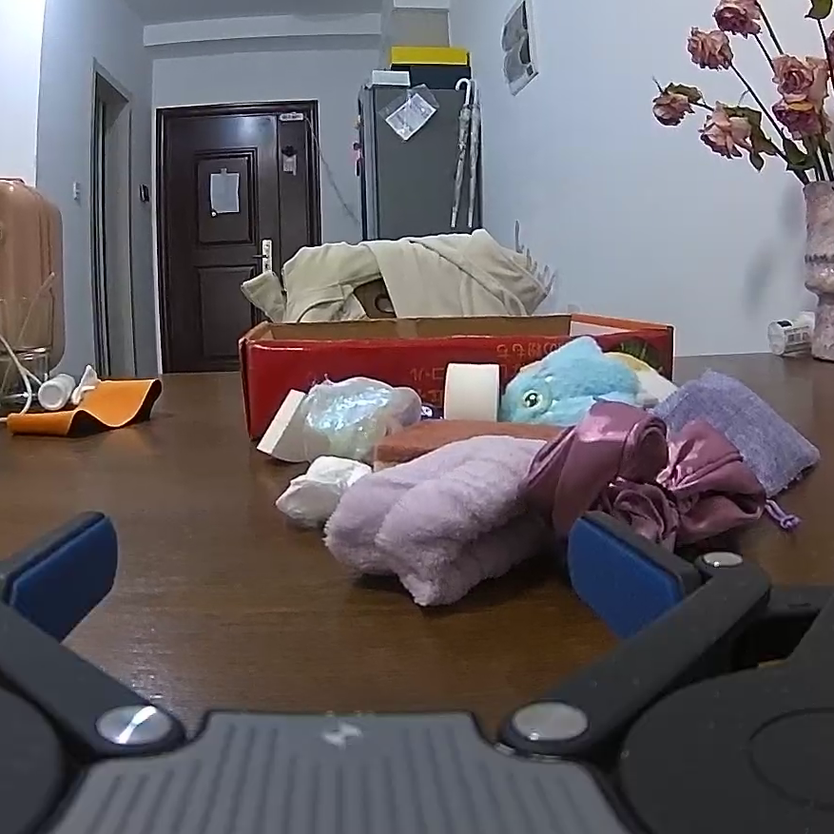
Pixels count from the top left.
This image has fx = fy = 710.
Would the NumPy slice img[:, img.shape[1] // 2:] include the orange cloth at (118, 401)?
No.
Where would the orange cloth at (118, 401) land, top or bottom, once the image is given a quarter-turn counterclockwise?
Bottom.
